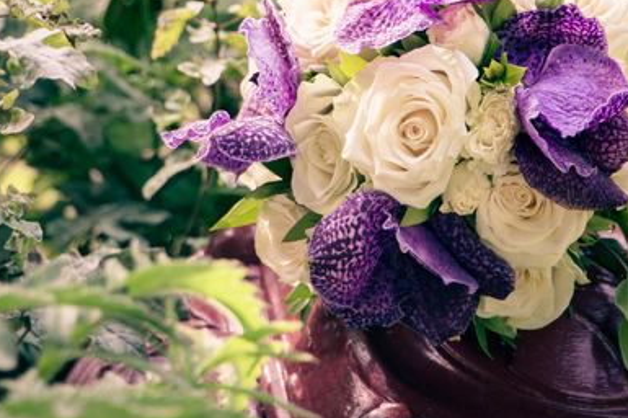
**Would a 3 cm slot accommodate the white rose at [410, 121] widthwise? True or false?**
false

**Estimate the distance between the camera and the white rose at [410, 121]. Roughly is fine.**
The depth is 79 cm.

